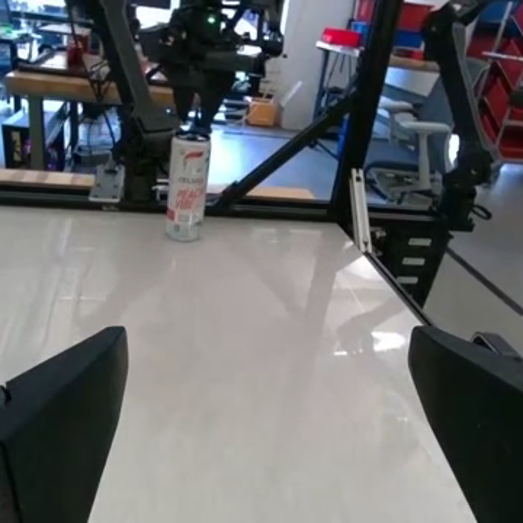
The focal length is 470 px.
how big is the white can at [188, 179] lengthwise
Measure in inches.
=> 6.7 inches
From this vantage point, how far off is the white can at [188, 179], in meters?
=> 0.704 meters
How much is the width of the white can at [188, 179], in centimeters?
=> 5.7 centimeters
